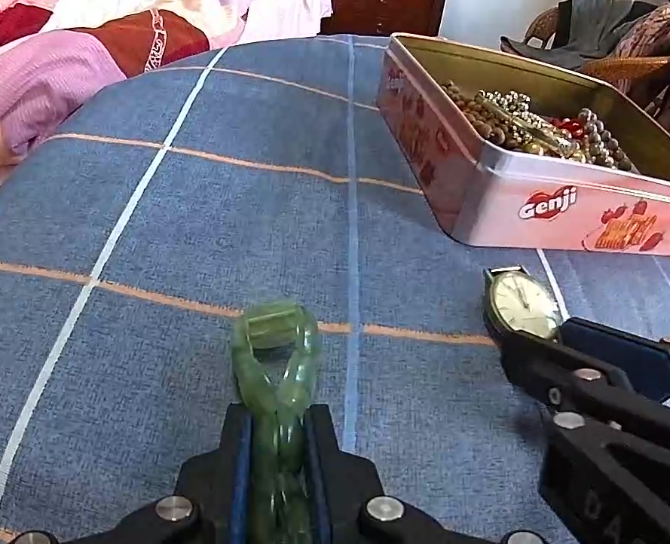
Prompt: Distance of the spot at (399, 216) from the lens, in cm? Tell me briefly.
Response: Maybe 20.5 cm.

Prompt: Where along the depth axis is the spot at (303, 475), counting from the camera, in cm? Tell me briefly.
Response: Depth: 10.5 cm.

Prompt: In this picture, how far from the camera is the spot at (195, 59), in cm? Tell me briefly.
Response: Somewhere near 27.5 cm.

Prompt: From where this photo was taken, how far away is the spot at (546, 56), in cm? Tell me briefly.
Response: I'd say 119.5 cm.

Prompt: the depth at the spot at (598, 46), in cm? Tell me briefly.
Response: The spot at (598, 46) sits about 117.3 cm away.

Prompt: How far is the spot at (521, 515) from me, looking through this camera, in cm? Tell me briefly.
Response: Looks like 11.5 cm.

